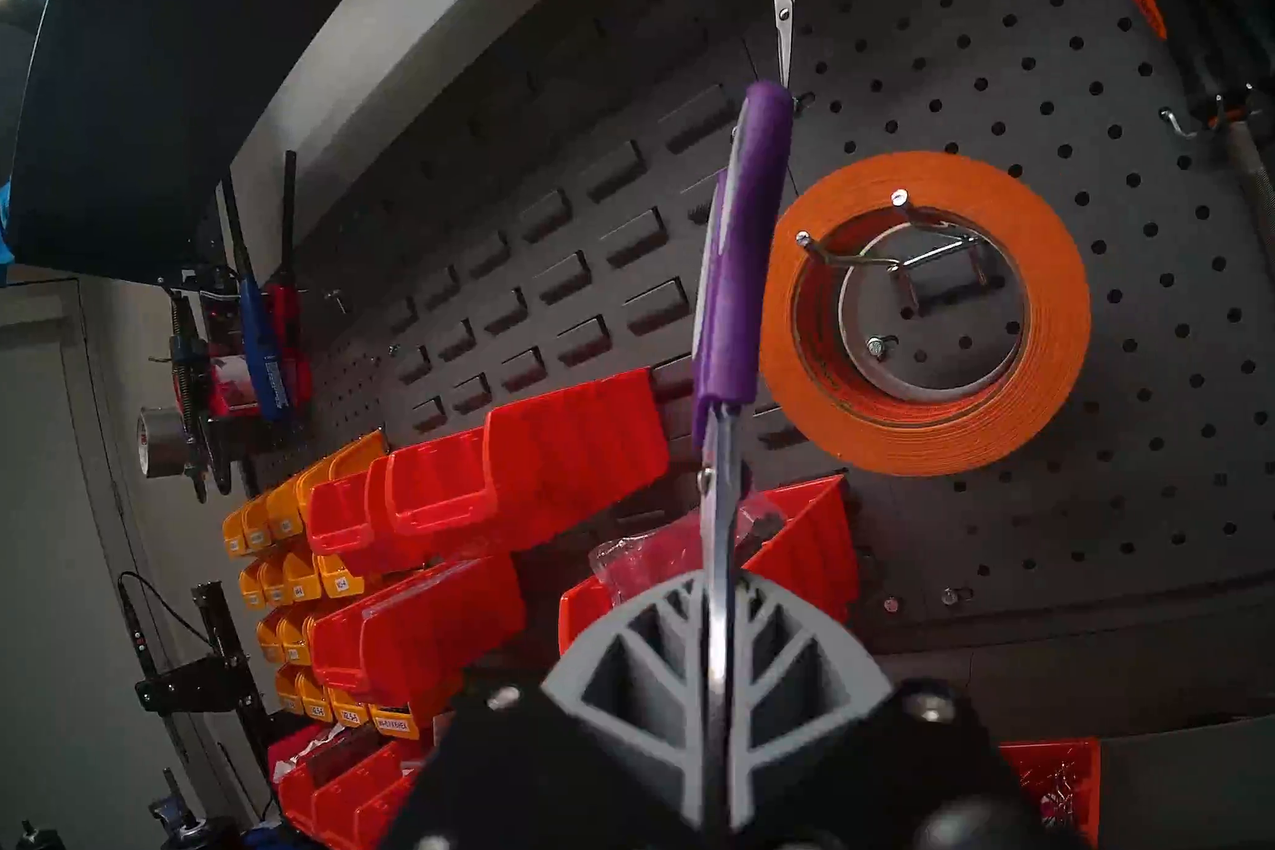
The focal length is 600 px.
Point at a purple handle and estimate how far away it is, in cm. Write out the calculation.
Position in the image: (744, 215)
Endpoints: (719, 402), (762, 81)
Size in pixels = √((762 - 719)² + (402 - 81)²) = 324 px
Physical size ≈ 7.0 cm
Depth = focal length × physical size / size in pixels = 600 × 7.0 / 324 = 13.0 cm
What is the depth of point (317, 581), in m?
0.590
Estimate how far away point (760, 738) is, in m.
0.079
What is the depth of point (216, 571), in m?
1.372
